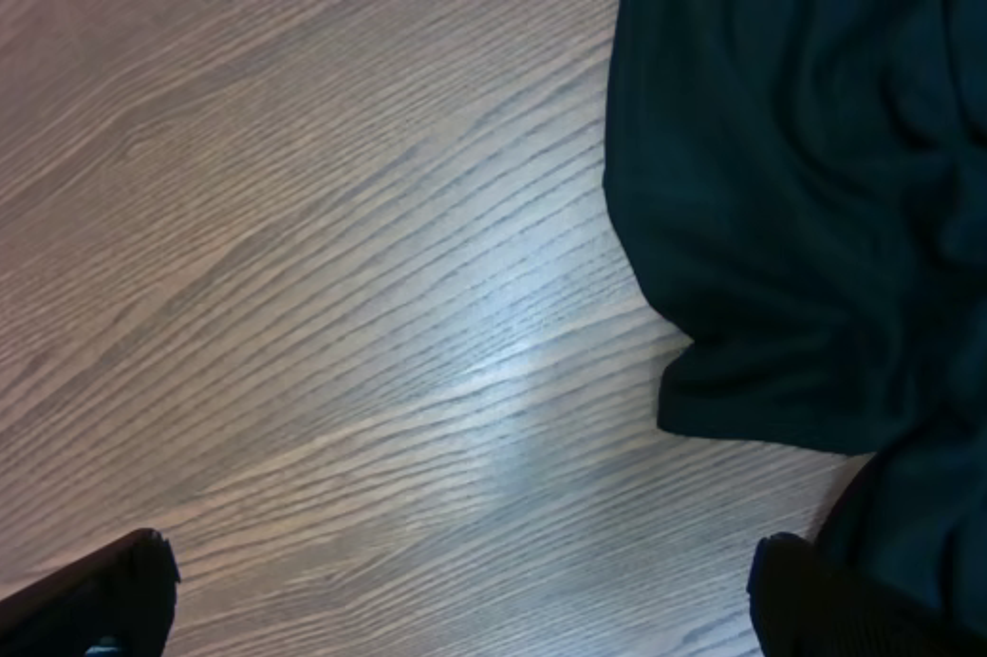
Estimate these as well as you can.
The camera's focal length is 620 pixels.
The black garment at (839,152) — how far ahead of the fingertips along the approach axis? Reply in plain English.
=> 20.7 centimeters more.
Could you tell me how far to the left or right the black garment is from the fingers? Reply in plain English.
=> Roughly 16.5 centimeters to the right for the black garment.
